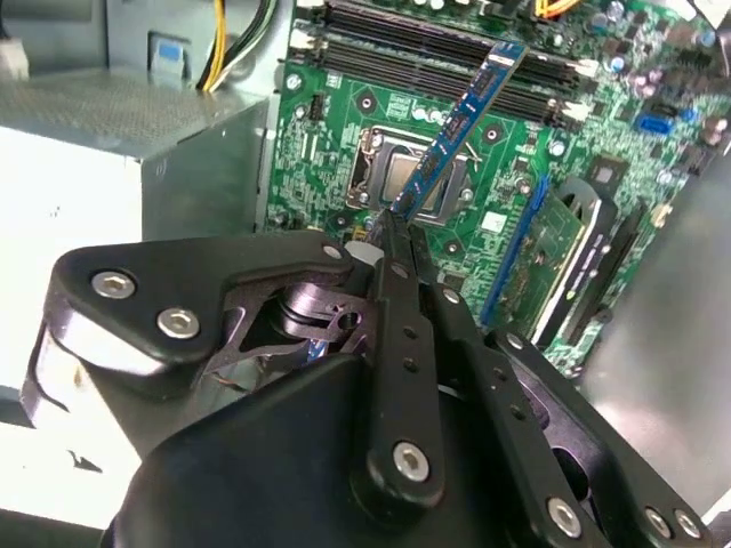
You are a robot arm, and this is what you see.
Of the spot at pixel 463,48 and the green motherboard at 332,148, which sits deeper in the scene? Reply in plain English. Depth comparison of the spot at pixel 463,48 and the green motherboard at 332,148: the farther is the green motherboard at 332,148.
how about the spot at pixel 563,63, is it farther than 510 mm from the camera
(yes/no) No.
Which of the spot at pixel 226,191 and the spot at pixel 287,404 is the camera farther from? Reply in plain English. Of the spot at pixel 226,191 and the spot at pixel 287,404, the camera is farther from the spot at pixel 226,191.
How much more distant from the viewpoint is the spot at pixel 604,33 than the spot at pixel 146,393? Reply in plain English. With the spot at pixel 146,393 set to zero depth, the spot at pixel 604,33 sits at 160 mm.
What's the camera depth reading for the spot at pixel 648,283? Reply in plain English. The depth of the spot at pixel 648,283 is 283 mm.
